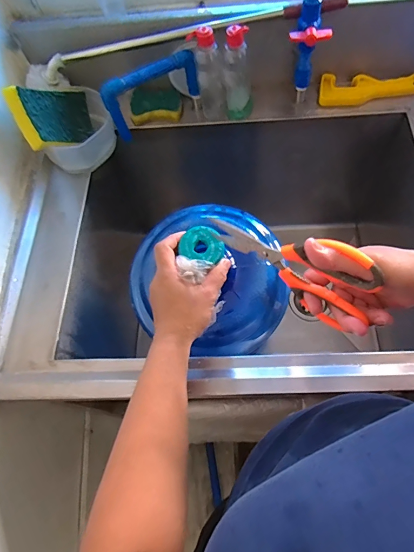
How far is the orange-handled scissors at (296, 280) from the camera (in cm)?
37.7
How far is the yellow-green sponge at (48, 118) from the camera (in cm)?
62.4
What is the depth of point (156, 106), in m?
0.710
